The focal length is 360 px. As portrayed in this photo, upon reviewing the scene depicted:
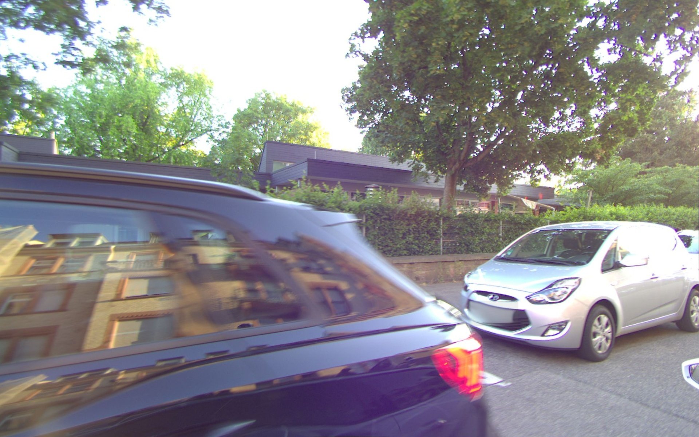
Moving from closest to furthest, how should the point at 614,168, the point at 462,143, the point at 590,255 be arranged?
the point at 590,255 → the point at 462,143 → the point at 614,168

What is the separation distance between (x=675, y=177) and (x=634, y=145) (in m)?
13.3

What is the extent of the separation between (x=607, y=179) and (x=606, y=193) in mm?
1065

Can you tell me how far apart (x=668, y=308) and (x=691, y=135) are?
44.2 metres

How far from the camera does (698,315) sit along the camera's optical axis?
5.66m

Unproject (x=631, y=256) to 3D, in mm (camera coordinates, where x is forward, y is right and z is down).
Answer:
(4390, 3416, 422)

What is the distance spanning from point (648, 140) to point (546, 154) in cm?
3402

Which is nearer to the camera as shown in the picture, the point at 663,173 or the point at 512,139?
the point at 512,139

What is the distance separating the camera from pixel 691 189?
26.3m

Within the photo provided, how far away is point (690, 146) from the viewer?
121 feet

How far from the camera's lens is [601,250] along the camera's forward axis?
14.7ft

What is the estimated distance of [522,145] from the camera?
10.8 metres

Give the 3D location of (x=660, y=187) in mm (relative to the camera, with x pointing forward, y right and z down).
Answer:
(20758, 17866, -1860)

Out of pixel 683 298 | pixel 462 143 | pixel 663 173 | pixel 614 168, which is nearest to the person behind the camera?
pixel 683 298

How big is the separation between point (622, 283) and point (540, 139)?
888cm

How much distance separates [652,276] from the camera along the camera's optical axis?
4779mm

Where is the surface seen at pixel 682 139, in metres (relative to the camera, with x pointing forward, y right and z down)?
(38.02, 35.01, -8.30)

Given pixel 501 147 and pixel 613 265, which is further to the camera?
pixel 501 147

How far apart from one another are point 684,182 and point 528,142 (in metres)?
22.1

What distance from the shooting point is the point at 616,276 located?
4.39 meters

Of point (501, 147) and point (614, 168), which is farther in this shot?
point (614, 168)

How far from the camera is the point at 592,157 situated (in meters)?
13.6

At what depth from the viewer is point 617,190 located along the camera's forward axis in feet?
69.0
